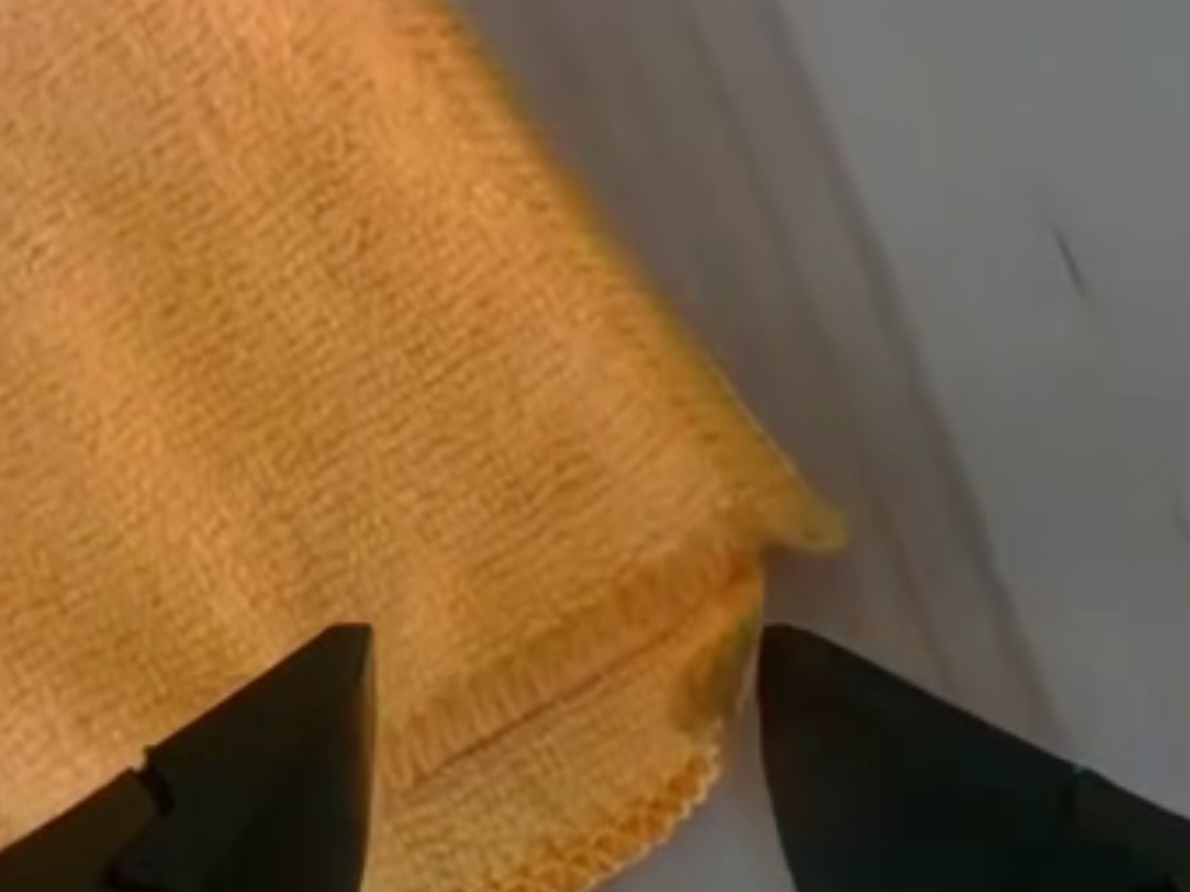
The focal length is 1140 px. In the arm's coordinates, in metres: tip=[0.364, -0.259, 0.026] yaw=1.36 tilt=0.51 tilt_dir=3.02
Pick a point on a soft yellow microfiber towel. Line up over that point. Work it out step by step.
Soft yellow microfiber towel: at (1, 323)
Spot straight below the gripper: (566, 672)
Gap right in the image ≈ -0.062 m
Gap up in the image ≈ 0.039 m
Image right, in the arm's axes = (cos(yaw), sin(yaw)) = (cos(1.36), sin(1.36)) = (0.209, 0.978)
Image up, in the arm's axes = (-sin(yaw), cos(yaw)) = (-0.978, 0.209)
Move = gap right * image right + gap up * image up = -0.062 * (0.209, 0.978) + 0.039 * (-0.978, 0.209) = (-0.051, -0.052) m
Goal = tip + move = (0.364, -0.259) + (-0.051, -0.052) = (0.313, -0.311) m
Length of the move = sqrt((-0.051)^2 + (-0.052)^2) = 0.073 m
Lined up already (within 0.02 m)? 0.073 >= 0.02, so no
